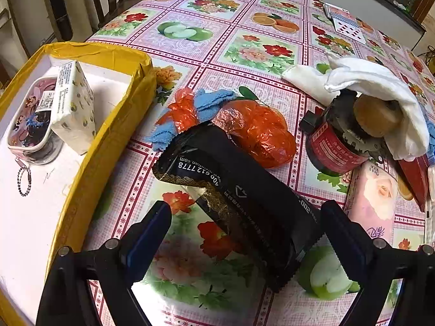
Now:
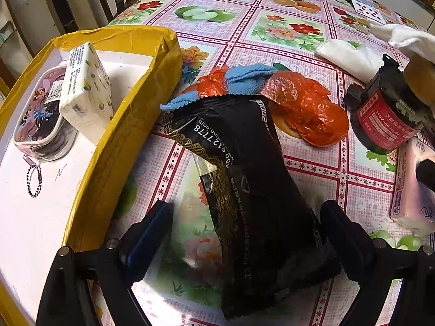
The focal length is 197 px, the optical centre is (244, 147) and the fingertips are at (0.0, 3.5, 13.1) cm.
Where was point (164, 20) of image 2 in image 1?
[146, 36]
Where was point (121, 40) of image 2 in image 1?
[104, 57]
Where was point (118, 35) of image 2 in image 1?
[102, 52]
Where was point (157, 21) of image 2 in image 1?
[139, 37]
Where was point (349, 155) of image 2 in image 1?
[299, 176]
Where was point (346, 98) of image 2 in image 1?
[301, 123]
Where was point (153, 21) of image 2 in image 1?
[136, 36]
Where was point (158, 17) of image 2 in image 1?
[141, 32]
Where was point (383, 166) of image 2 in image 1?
[334, 187]
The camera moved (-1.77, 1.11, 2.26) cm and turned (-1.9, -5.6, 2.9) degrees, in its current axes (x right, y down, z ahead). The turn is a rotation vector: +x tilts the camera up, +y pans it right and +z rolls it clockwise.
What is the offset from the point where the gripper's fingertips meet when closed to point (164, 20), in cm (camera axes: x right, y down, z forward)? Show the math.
In image 1: (146, 36)
Lens distortion: too large to triangulate
Depth ≈ 21.0 cm
Right of the camera ≈ -10.9 cm
Down from the camera ≈ -17.3 cm
Offset = (right, down, depth) - fingertips = (-10.9, -17.3, 21.0) - (0.0, 3.5, 13.1) = (-10.9, -20.8, 7.9) cm
Between the fingers? no
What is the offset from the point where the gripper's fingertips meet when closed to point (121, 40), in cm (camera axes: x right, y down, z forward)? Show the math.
In image 1: (104, 57)
Lens distortion: too large to triangulate
Depth ≈ 14.7 cm
Right of the camera ≈ -12.4 cm
Down from the camera ≈ -10.8 cm
Offset = (right, down, depth) - fingertips = (-12.4, -10.8, 14.7) - (0.0, 3.5, 13.1) = (-12.4, -14.3, 1.6) cm
Between the fingers? no
